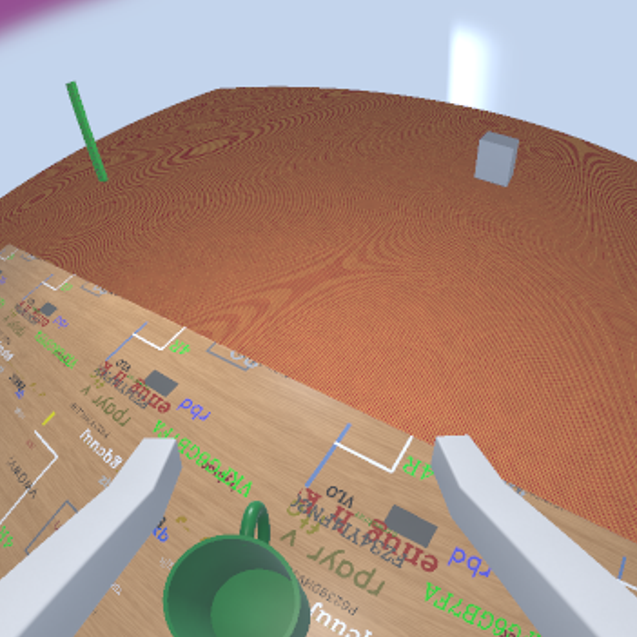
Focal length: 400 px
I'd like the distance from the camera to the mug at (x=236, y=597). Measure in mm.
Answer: It's about 253mm away.
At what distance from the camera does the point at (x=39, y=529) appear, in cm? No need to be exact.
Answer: Approximately 29cm.
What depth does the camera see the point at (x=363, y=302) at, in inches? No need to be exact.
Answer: Around 57in.
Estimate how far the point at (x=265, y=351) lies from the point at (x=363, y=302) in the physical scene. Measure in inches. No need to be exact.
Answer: approx 16in
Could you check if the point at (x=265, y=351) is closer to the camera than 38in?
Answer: no
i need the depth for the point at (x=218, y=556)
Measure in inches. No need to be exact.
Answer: About 9in from the camera.
